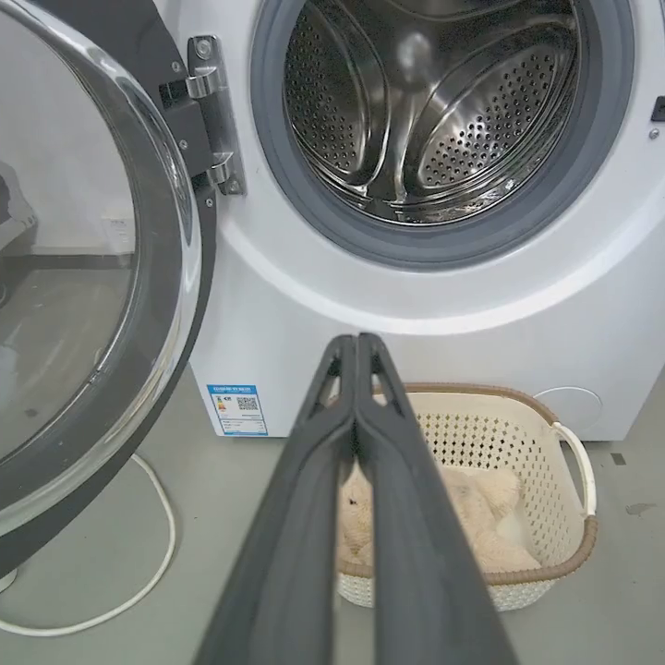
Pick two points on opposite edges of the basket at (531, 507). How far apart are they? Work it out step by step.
Real size ≈ 23.6 cm
Edges: (481, 386), (560, 577)
Size in pixels = √((560 - 481)² + (577 - 386)²) = 207 px
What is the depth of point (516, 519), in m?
0.577
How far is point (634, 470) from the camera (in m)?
0.651
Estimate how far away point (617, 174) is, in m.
0.434
